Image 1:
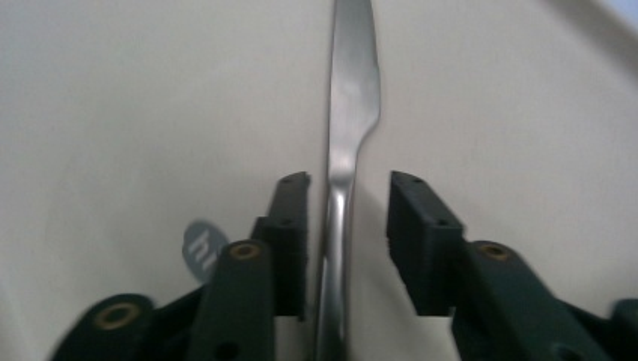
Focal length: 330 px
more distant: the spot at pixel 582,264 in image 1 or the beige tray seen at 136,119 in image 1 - the beige tray seen at 136,119 in image 1
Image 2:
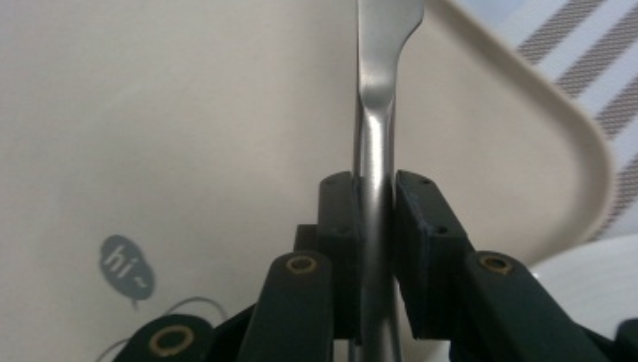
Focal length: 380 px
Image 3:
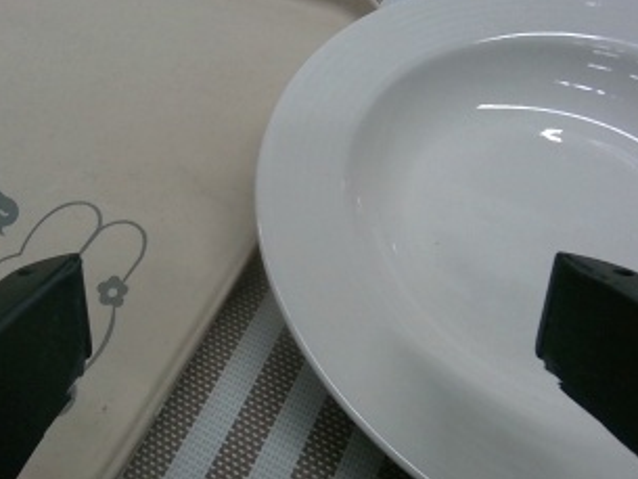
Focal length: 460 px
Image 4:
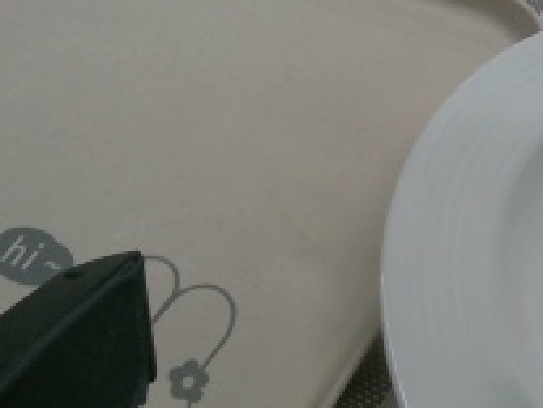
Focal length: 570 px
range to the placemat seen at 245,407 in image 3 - 5.6 inches
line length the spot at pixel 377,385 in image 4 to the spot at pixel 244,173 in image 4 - 3.4 inches
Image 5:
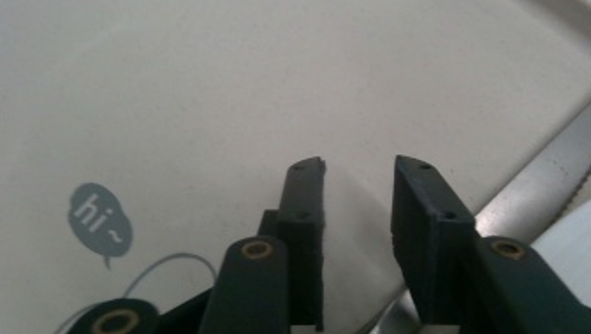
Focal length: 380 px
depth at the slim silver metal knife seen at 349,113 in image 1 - 5.2 inches
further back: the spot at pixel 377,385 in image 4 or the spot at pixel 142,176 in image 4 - the spot at pixel 142,176 in image 4
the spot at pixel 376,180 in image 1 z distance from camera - 4.9 inches
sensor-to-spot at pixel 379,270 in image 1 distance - 4.7 inches
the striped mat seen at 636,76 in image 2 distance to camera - 6.3 inches
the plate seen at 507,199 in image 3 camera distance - 7.1 inches
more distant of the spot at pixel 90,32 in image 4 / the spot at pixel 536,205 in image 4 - the spot at pixel 90,32 in image 4
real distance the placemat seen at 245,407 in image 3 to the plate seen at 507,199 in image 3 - 4.8 inches
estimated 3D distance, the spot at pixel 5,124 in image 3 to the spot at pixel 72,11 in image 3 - 3.3 inches
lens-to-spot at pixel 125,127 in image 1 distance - 5.4 inches
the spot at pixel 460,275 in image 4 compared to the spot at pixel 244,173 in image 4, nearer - the spot at pixel 460,275 in image 4
